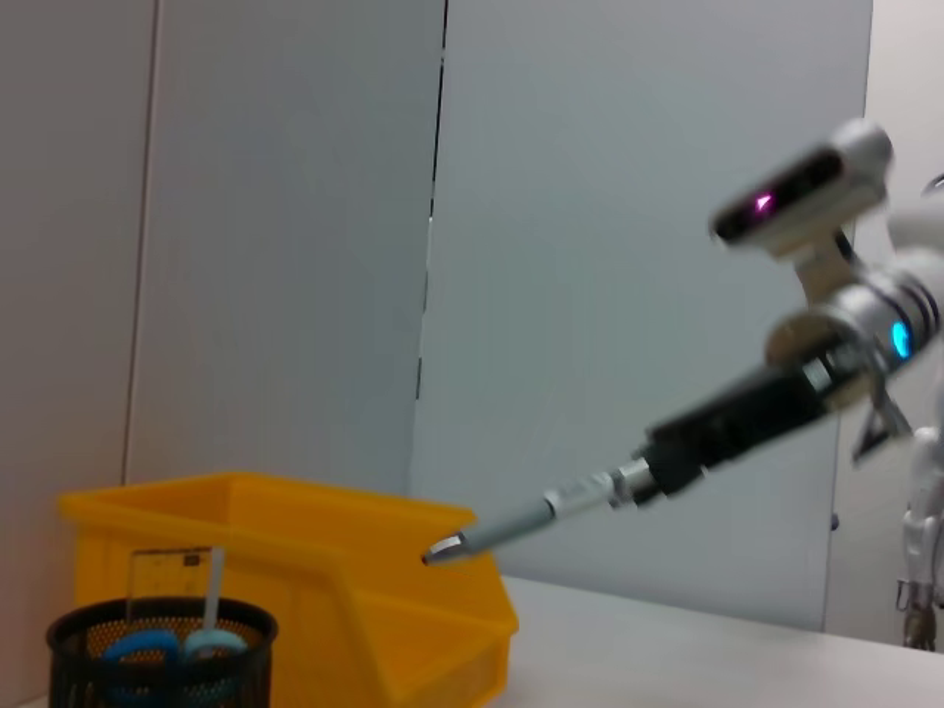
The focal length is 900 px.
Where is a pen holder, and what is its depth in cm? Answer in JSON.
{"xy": [112, 663], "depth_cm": 31.1}
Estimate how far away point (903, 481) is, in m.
2.33
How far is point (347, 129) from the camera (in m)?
0.77
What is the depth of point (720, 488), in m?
0.81
